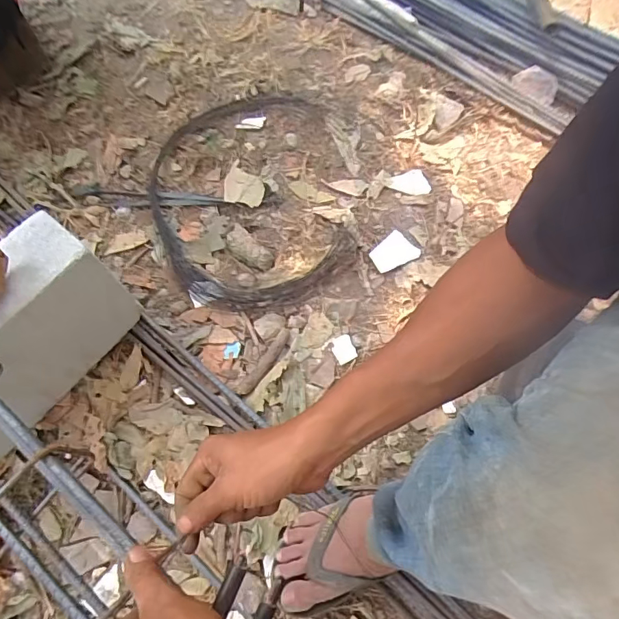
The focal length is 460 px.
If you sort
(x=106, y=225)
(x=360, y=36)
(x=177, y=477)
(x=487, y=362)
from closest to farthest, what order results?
(x=487, y=362)
(x=177, y=477)
(x=106, y=225)
(x=360, y=36)

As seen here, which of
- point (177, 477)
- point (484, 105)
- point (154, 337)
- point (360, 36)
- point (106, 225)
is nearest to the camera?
point (177, 477)

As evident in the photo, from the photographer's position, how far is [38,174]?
0.84m

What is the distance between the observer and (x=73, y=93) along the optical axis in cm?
93.9

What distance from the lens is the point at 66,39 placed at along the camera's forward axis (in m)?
1.00

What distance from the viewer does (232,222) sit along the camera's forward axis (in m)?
0.81

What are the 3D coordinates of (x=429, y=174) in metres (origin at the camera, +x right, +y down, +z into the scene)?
(0.220, -0.248, 0.861)

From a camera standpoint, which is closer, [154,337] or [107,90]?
[154,337]

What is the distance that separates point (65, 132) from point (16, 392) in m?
0.56

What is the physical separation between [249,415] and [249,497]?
1.075 feet

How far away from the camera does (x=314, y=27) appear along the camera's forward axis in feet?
3.37

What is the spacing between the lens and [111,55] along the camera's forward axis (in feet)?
3.21

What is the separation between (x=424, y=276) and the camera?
2.489 feet

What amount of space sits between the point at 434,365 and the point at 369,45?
34.13 inches

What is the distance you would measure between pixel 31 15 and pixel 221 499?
1.24m

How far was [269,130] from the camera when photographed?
890 millimetres

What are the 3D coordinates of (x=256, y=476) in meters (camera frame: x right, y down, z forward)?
(-0.040, 0.126, 0.344)

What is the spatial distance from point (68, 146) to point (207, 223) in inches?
13.21

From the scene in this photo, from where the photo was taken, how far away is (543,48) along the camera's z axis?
0.90 metres

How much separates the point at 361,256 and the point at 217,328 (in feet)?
0.89

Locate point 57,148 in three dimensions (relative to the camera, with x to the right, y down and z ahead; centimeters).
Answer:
(-48.8, -31.1, 88.0)

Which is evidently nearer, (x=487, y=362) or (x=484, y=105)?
(x=487, y=362)

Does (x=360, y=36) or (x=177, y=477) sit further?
(x=360, y=36)
